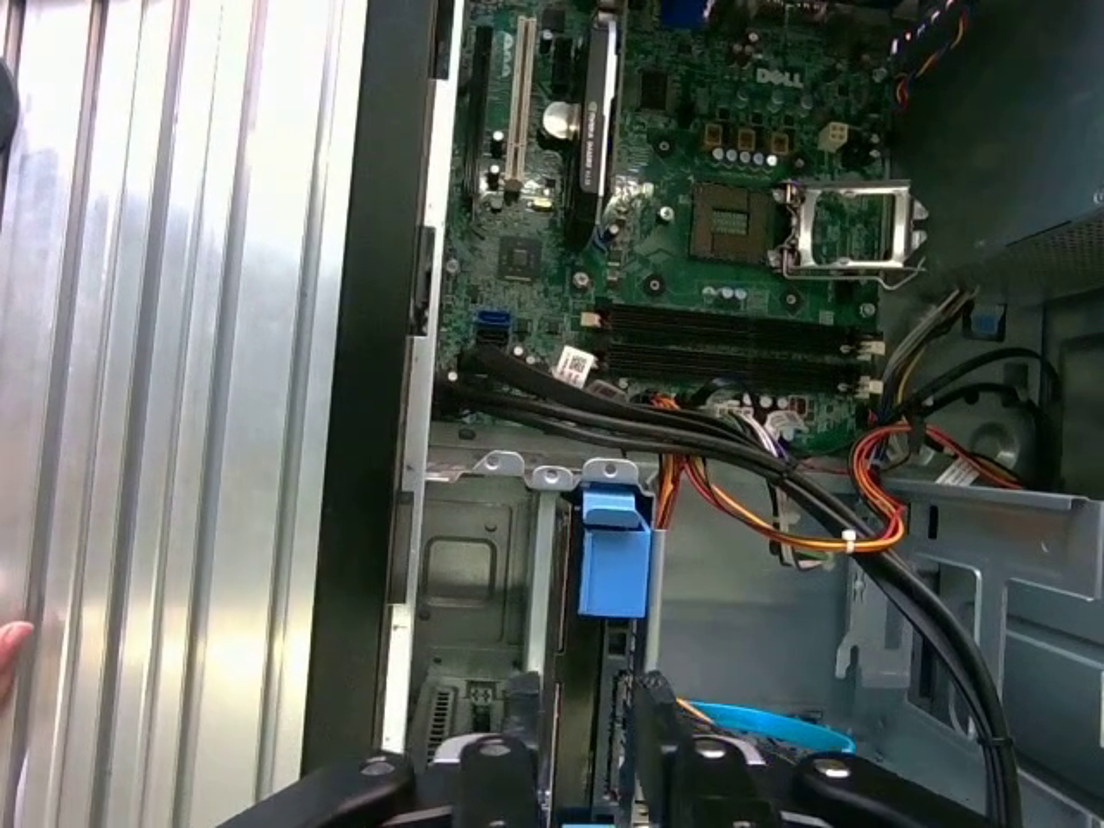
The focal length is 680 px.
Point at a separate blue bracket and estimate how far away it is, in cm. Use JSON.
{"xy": [614, 530], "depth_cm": 21.1}
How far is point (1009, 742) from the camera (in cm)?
24.3
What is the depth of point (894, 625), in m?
0.32
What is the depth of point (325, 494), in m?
0.19
